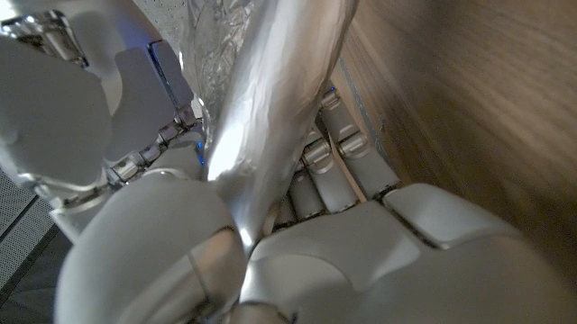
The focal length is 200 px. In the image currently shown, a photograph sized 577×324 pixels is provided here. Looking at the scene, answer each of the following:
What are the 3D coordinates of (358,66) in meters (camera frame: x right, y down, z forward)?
(0.122, -0.153, 0.329)

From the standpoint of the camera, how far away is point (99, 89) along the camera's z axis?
105 millimetres

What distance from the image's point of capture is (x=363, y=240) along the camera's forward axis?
0.200 ft

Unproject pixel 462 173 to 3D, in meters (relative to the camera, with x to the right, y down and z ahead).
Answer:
(0.121, 0.004, 0.137)

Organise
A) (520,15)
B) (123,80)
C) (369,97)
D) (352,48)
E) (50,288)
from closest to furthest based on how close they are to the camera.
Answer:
(520,15) → (123,80) → (369,97) → (352,48) → (50,288)

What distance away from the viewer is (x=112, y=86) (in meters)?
0.117

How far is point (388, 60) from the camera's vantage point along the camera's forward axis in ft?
0.750

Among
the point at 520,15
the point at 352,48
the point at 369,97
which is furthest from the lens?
the point at 352,48

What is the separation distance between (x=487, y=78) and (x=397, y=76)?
104 mm

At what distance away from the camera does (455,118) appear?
139 mm

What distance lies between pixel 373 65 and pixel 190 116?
0.238 metres

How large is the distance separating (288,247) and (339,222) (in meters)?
0.019

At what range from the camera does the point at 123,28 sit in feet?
0.398

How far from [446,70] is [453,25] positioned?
2.6 centimetres

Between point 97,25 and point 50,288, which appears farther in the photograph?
point 50,288

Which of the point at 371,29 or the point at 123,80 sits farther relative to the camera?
the point at 371,29

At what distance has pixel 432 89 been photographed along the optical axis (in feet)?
0.525

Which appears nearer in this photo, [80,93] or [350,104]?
[80,93]

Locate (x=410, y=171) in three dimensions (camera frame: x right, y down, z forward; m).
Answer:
(0.125, 0.004, 0.198)

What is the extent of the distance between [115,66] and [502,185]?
9.05 inches

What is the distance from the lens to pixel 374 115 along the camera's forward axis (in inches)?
10.80

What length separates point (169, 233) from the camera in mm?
48

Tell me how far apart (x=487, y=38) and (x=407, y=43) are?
0.281 ft
